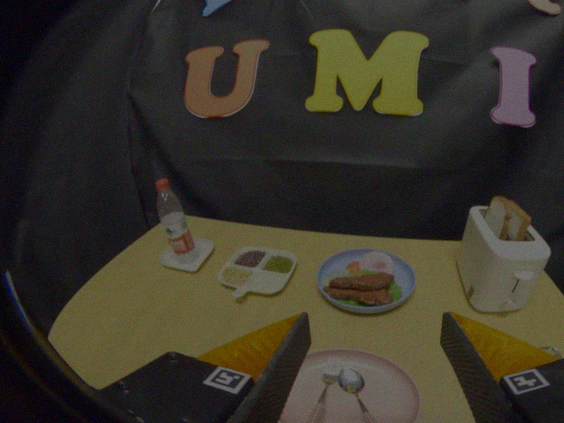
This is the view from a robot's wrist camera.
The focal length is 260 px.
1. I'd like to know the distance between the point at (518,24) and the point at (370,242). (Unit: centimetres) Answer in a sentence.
From the point at (518,24) to the point at (370,242) it is 95.7 centimeters.
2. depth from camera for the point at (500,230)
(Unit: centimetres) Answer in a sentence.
The distance between the lens and the point at (500,230) is 36.3 centimeters.
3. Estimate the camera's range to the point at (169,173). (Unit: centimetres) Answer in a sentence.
Seen from the camera, the point at (169,173) lies at a depth of 94.4 centimeters.
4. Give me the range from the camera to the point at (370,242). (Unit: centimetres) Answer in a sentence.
The camera sees the point at (370,242) at a depth of 66.0 centimeters.
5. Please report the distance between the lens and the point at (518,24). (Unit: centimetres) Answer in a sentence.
The camera sees the point at (518,24) at a depth of 35.3 centimeters.
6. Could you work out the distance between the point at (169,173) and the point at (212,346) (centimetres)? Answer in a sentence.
The point at (212,346) lies at a distance from the point at (169,173) of about 75.1 centimeters.
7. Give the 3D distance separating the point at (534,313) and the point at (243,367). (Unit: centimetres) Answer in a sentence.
The 3D distance between the point at (534,313) and the point at (243,367) comes to 56.5 centimeters.
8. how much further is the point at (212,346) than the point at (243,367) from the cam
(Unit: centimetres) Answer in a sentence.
The offset in depth of the point at (212,346) relative to the point at (243,367) is 30.3 centimeters.
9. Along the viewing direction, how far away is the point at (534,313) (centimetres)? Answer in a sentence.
In camera coordinates, the point at (534,313) has a depth of 30.3 centimeters.
